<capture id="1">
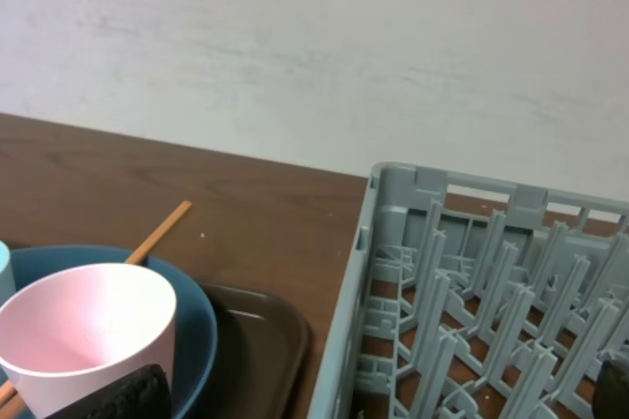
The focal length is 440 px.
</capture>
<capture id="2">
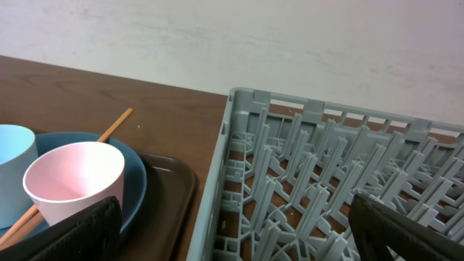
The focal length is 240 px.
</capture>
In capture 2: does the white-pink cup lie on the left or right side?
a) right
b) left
b

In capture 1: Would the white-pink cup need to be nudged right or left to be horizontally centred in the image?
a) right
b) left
a

